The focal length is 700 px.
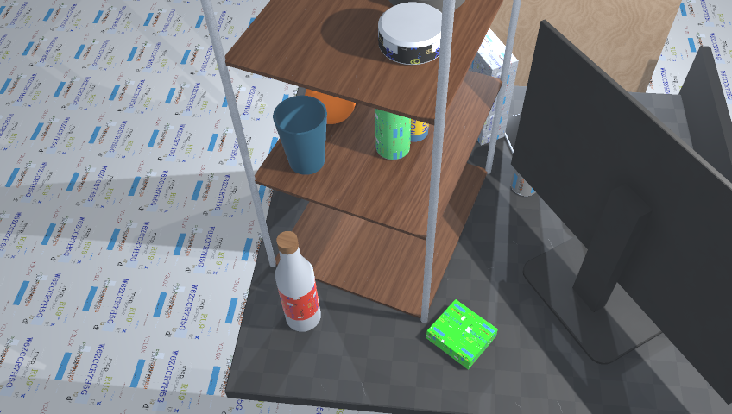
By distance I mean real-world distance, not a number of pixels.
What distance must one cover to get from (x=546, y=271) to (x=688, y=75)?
1.865 feet

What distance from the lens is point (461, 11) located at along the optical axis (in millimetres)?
915

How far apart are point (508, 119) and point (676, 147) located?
1.930 ft

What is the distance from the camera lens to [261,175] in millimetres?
1064

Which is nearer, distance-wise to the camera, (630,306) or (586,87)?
(586,87)

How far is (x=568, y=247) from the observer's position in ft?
4.079

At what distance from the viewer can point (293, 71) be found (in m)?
0.856

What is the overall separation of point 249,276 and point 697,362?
1.250 metres

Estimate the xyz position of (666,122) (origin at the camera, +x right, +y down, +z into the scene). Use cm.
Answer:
(61.8, -17.5, 143.3)

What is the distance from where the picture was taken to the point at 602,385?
1.098 metres

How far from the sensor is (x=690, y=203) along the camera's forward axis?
34.91 inches

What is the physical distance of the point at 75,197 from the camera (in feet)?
7.071

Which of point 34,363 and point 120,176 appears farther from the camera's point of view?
point 120,176

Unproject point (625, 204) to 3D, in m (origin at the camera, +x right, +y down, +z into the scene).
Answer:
(0.359, -0.003, 0.965)

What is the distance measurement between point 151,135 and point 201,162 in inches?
8.67

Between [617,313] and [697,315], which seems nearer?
[697,315]

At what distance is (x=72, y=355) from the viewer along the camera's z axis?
6.019 ft
